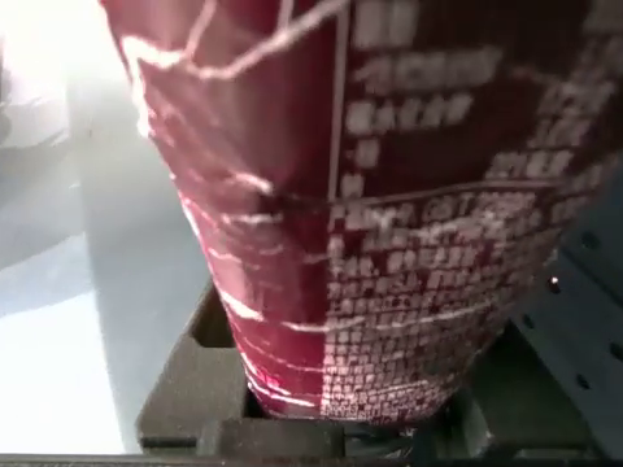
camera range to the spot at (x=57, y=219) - 24.2 cm
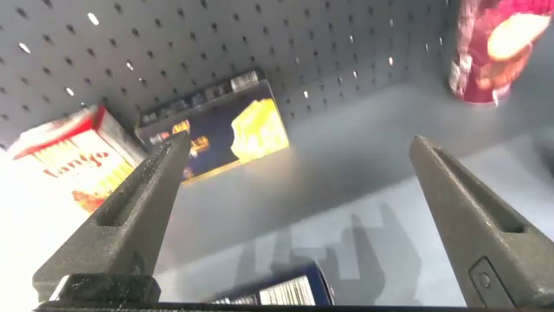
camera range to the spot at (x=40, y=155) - 28.9 cm
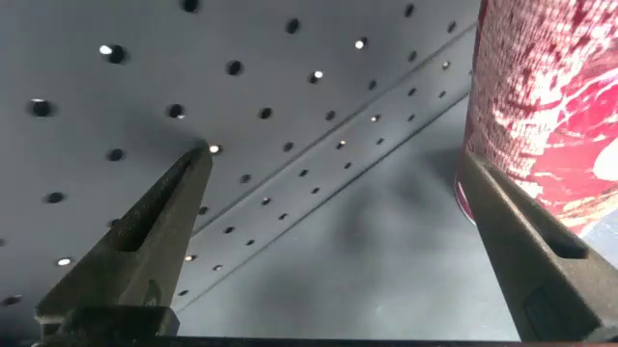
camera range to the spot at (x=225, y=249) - 17.6 cm
